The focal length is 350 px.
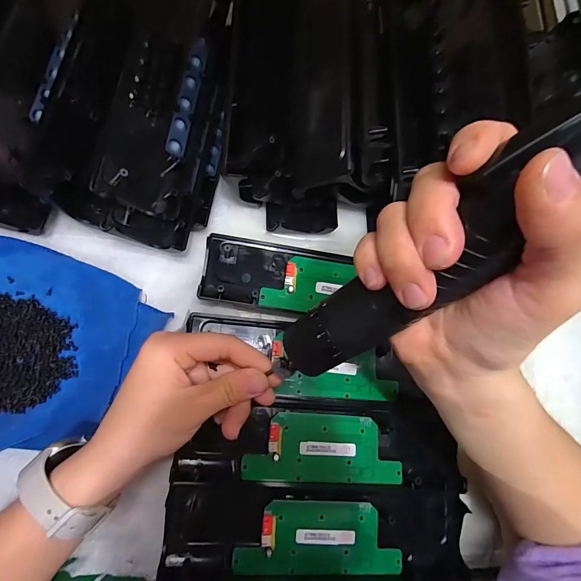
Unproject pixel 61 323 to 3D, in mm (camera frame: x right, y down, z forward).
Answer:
(-193, 28, 282)

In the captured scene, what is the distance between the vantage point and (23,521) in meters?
0.20

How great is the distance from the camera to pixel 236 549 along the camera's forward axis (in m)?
0.26

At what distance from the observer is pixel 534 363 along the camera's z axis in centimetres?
36.1

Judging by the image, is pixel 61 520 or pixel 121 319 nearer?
pixel 61 520

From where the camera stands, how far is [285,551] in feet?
0.86

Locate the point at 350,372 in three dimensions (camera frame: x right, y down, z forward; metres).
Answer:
(0.054, 0.075, 0.314)

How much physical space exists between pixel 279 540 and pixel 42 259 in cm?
30.6

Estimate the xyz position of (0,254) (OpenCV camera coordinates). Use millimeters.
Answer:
(-246, -30, 286)

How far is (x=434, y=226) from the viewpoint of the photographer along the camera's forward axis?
135mm

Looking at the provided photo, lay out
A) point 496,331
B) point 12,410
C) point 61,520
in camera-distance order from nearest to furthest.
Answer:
point 496,331 < point 61,520 < point 12,410

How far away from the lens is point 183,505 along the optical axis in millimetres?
264

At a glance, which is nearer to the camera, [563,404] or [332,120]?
[332,120]

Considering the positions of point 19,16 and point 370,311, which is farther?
point 19,16

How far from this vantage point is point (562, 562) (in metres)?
0.23

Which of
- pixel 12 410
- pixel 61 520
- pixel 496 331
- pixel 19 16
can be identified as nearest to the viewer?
pixel 496 331

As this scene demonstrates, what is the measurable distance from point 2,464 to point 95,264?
17.7 centimetres

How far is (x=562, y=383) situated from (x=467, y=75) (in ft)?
1.02

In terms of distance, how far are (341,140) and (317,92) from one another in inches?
2.14

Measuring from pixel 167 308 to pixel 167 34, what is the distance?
9.50 inches

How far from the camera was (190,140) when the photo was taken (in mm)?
326

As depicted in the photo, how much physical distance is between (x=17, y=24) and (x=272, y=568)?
514mm

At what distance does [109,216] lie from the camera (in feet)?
0.93
